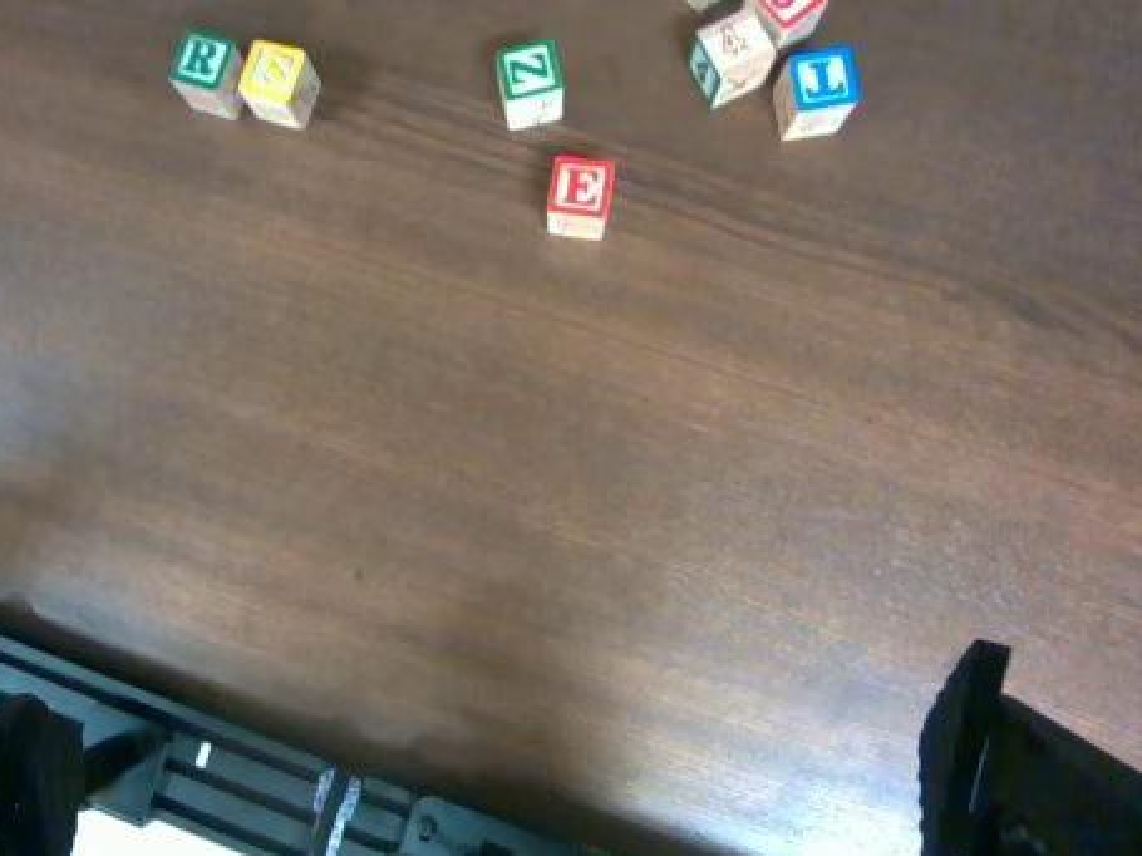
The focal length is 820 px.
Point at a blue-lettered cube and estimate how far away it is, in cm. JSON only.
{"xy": [814, 89], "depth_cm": 40.6}
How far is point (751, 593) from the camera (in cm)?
41.2
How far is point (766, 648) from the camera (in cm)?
40.8
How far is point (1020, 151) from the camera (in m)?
0.422
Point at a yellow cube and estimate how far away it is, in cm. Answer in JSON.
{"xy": [279, 89], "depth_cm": 43.7}
